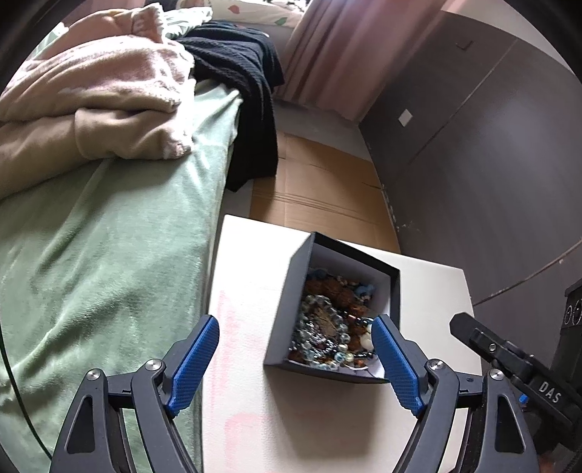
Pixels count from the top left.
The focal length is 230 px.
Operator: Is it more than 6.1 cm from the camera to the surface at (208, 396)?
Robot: Yes.
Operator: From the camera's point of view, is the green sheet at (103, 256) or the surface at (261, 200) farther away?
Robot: The surface at (261, 200).
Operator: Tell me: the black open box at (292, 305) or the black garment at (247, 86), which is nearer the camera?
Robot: The black open box.
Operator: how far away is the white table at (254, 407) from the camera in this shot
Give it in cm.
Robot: 15.6 cm.
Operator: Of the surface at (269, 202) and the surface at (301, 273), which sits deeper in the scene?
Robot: The surface at (269, 202).
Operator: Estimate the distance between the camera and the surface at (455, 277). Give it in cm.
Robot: 34.4 cm.
